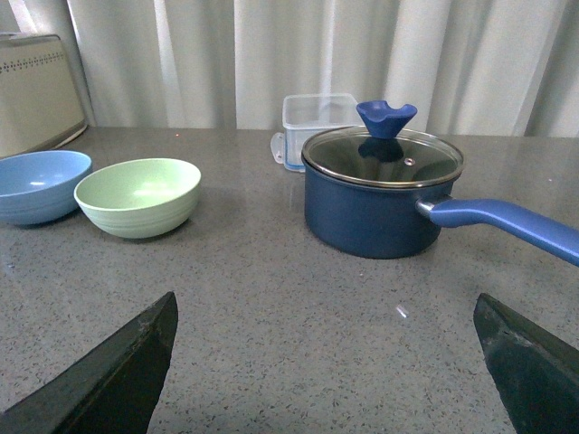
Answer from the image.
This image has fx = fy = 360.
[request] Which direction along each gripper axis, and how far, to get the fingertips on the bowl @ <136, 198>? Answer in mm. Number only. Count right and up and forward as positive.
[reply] [-208, -137, 340]
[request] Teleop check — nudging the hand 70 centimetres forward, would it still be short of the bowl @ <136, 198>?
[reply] Nope
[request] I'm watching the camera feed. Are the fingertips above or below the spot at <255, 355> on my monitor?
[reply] Above
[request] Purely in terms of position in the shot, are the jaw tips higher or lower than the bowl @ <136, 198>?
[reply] Lower
